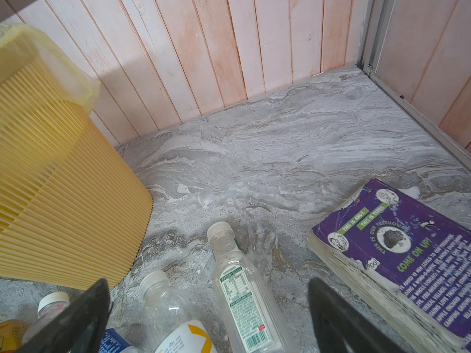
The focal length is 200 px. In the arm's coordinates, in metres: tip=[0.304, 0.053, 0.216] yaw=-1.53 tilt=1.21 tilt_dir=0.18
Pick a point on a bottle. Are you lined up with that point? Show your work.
Bottle: at (252, 317)
Where the gripper would land if lowered straight down: (258, 325)
Error right in the picture ~ -0.005 m
Error up in the picture ~ 0.007 m
Picture right, in the arm's axes = (cos(yaw), sin(yaw)) = (cos(-1.53), sin(-1.53)) = (0.041, -0.999)
Picture up, in the arm's axes = (-sin(yaw), cos(yaw)) = (0.999, 0.041)
Move = error right * picture right + error up * picture up = -0.005 * (0.041, -0.999) + 0.007 * (0.999, 0.041) = (0.007, 0.005) m
Target = tip + move = (0.304, 0.053) + (0.007, 0.005) = (0.311, 0.058) m
Length of the move = sqrt(0.007**2 + 0.005**2) = 0.009 m
Lined up (within 0.02 m)? 0.009 < 0.02, so yes
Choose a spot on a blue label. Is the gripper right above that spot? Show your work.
Blue label: at (113, 343)
Where the gripper would land if lowered straight down: (258, 325)
Error right in the picture ~ -0.180 m
Error up in the picture ~ -0.007 m
Picture right, in the arm's axes = (cos(yaw), sin(yaw)) = (cos(-1.53), sin(-1.53)) = (0.041, -0.999)
Picture up, in the arm's axes = (-sin(yaw), cos(yaw)) = (0.999, 0.041)
Move = error right * picture right + error up * picture up = -0.180 * (0.041, -0.999) + (-0.007) * (0.999, 0.041) = (-0.014, 0.180) m
Target = tip + move = (0.304, 0.053) + (-0.014, 0.180) = (0.290, 0.233) m
Length of the move = sqrt((-0.014)**2 + 0.180**2) = 0.181 m
Lined up (within 0.02 m)? 0.181 >= 0.02, so no
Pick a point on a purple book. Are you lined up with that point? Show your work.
Purple book: at (425, 264)
Where the gripper would land if lowered straight down: (258, 325)
Error right in the picture ~ 0.172 m
Error up in the picture ~ 0.044 m
Picture right, in the arm's axes = (cos(yaw), sin(yaw)) = (cos(-1.53), sin(-1.53)) = (0.041, -0.999)
Picture up, in the arm's axes = (-sin(yaw), cos(yaw)) = (0.999, 0.041)
Move = error right * picture right + error up * picture up = 0.172 * (0.041, -0.999) + 0.044 * (0.999, 0.041) = (0.051, -0.170) m
Target = tip + move = (0.304, 0.053) + (0.051, -0.170) = (0.355, -0.117) m
Length of the move = sqrt(0.051**2 + (-0.170)**2) = 0.177 m
Lined up (within 0.02 m)? 0.177 >= 0.02, so no
